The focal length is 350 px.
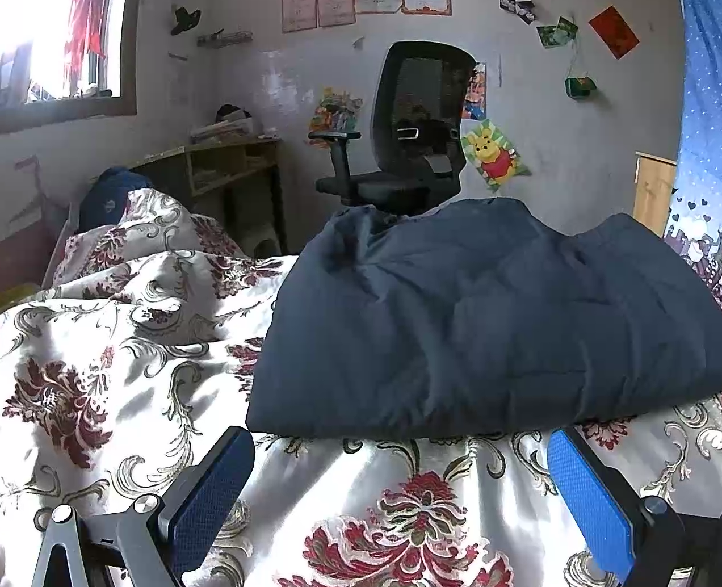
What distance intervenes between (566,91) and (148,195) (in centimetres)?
214.2

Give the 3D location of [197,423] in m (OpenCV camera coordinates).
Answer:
(-0.161, 0.120, 0.293)

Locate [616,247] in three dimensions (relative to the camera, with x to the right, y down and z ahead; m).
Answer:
(0.339, -0.071, 0.374)

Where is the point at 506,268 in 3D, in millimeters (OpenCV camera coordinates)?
(123, -23, 279)

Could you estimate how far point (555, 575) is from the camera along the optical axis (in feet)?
0.487

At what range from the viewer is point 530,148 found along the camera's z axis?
174.6cm

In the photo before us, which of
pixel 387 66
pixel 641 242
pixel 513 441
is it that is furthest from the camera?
pixel 387 66

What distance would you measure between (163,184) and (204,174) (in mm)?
194

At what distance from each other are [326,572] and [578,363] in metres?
0.236

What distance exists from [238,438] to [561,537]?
23.5 centimetres

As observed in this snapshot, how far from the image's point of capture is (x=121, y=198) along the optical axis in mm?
712

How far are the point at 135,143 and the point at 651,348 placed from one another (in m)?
1.513

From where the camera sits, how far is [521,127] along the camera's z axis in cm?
169.8

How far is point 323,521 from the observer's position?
0.675 ft

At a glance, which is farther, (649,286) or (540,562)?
(649,286)

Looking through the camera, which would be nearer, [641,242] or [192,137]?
[641,242]

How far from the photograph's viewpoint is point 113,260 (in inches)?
21.19

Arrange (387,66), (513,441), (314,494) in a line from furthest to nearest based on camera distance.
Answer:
(387,66)
(513,441)
(314,494)

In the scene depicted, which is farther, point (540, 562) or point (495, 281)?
point (495, 281)

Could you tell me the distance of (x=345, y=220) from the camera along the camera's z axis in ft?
1.238

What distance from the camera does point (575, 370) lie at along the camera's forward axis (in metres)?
0.222

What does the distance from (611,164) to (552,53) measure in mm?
810

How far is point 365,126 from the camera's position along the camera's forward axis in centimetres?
176.0
